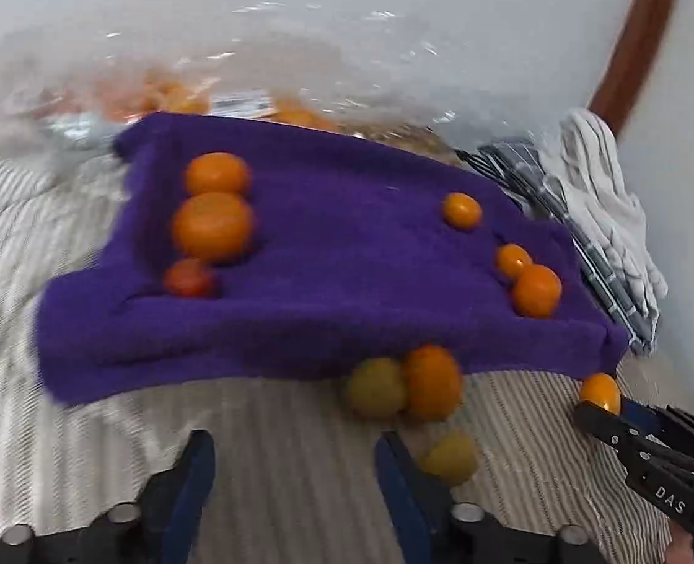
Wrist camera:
Question: What's the depth of the spot at (157, 145) in this frame? [cm]
Answer: About 21.0 cm from the camera.

Question: 30 cm: is the spot at (439, 466) farther than that from the camera? Reply YES or NO.
Answer: NO

Question: Of the two, the spot at (131, 541) and the spot at (576, 324), which is closest to the camera?
Answer: The spot at (131, 541).

Question: does the spot at (380, 202) exceed 20 cm in distance from the camera
Reply YES or NO.
Answer: YES

Question: Depth reading at the spot at (316, 101)? [cm]
Answer: I'd say 35.8 cm.

Question: What depth does the camera see the spot at (212, 210) at? [cm]
Answer: 18.1 cm, roughly.

Question: I want to know how far the spot at (576, 324) is from the spot at (316, 101). [cm]
Answer: Estimated: 30.6 cm.

